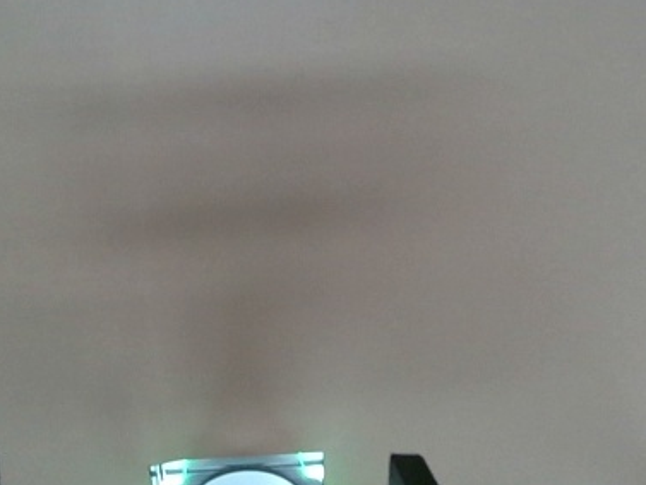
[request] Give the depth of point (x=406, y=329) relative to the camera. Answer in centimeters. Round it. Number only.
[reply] 70
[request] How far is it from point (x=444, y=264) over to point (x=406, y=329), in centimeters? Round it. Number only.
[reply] 8
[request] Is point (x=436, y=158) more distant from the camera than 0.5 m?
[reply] Yep
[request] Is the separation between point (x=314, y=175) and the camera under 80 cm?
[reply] Yep
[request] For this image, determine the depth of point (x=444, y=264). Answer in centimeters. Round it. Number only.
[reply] 67
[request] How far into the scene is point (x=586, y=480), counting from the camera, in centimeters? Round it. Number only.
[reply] 82
